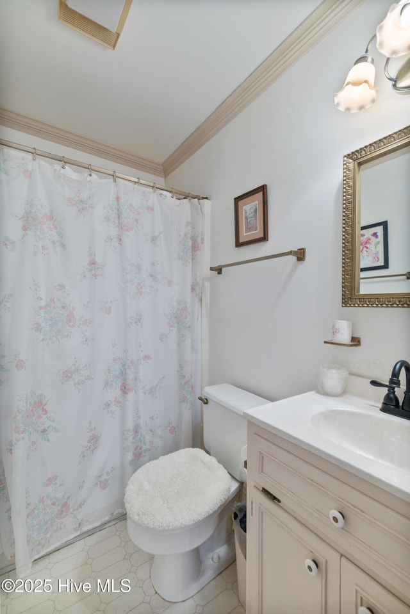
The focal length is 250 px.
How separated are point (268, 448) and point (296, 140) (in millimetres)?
1265

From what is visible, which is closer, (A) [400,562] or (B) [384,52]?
(A) [400,562]

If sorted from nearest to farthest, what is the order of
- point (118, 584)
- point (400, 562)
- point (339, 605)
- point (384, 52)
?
point (400, 562) < point (339, 605) < point (384, 52) < point (118, 584)

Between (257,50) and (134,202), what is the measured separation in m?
0.93

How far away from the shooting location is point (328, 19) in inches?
39.1

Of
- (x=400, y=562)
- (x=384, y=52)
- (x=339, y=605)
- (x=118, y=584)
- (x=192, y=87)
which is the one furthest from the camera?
(x=192, y=87)

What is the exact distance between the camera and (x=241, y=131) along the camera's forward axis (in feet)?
4.76

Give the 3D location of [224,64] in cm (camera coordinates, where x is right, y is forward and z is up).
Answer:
(10, 124, 119)

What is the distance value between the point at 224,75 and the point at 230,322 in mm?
1309

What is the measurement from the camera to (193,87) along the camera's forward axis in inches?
54.4

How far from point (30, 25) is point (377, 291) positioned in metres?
1.78

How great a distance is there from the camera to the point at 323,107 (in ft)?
3.44

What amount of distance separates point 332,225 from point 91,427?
5.07 ft

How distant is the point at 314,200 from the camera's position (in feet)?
3.52

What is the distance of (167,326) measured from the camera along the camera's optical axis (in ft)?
5.30

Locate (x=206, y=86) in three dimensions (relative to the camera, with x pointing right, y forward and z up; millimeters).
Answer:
(9, 1374, 1200)

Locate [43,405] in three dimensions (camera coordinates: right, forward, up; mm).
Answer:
(-799, 1253, -488)

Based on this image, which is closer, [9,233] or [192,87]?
[9,233]

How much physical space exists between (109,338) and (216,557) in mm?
1178

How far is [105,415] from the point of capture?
142 centimetres

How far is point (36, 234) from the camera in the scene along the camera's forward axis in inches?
48.6

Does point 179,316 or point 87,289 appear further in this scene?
point 179,316

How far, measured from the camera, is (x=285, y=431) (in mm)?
677
